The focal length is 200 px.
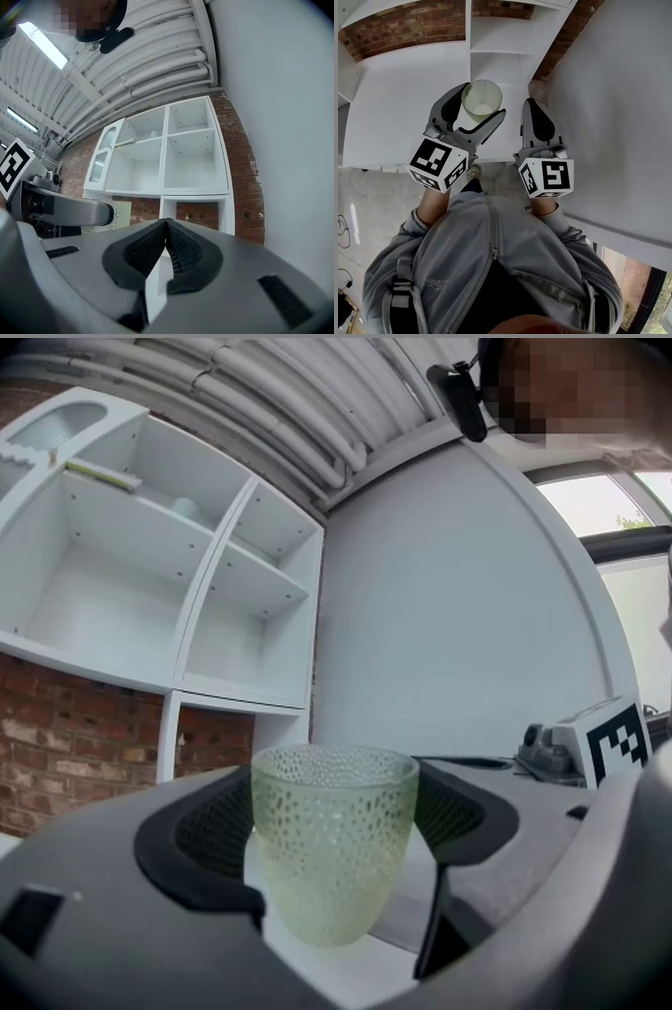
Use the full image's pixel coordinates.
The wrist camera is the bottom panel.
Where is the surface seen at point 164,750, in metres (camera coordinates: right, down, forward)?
(-0.270, 0.122, 0.244)

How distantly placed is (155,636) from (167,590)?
0.447 feet

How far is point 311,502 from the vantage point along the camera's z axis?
1.108 metres

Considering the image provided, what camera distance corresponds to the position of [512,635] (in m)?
0.450

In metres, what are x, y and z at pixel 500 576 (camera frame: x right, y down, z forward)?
(0.528, -0.313, 0.488)

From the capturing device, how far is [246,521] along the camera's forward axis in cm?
54.9

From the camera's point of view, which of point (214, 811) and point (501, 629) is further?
point (501, 629)

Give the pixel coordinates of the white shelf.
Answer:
(198, 621)

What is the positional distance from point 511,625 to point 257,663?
79.9 cm

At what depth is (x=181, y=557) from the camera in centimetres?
36.0

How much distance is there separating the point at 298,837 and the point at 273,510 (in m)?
0.778

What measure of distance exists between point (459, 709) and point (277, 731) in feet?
1.686

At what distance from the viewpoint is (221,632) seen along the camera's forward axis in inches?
21.78

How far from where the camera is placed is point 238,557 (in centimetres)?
38.6

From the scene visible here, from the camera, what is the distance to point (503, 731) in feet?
1.397

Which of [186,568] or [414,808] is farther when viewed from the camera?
[186,568]

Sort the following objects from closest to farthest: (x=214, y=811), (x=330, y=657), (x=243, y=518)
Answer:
1. (x=214, y=811)
2. (x=243, y=518)
3. (x=330, y=657)

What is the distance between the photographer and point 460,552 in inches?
23.06
